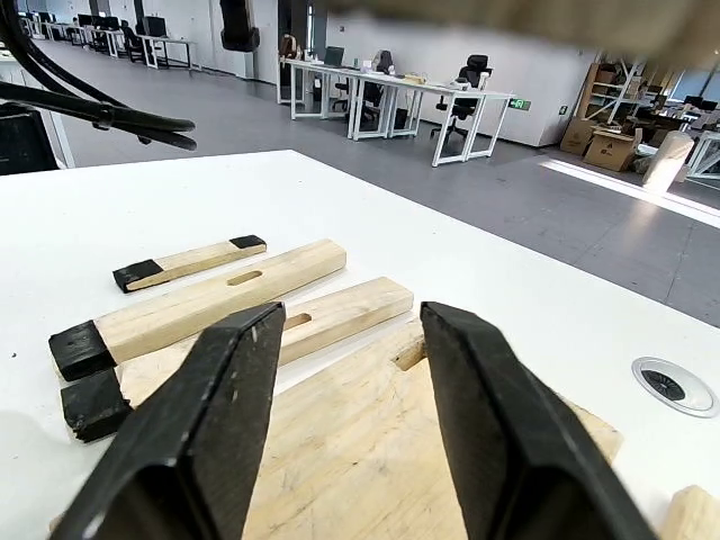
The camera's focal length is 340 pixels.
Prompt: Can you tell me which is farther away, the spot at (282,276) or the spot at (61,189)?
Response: the spot at (61,189)

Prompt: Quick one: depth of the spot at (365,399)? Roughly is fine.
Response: 187 mm

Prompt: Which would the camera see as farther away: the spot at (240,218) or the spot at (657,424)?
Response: the spot at (240,218)

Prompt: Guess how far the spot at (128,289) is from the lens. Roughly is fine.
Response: 275 mm

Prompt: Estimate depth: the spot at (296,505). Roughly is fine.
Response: 138 mm

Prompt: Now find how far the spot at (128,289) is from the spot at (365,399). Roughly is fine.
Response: 216 mm

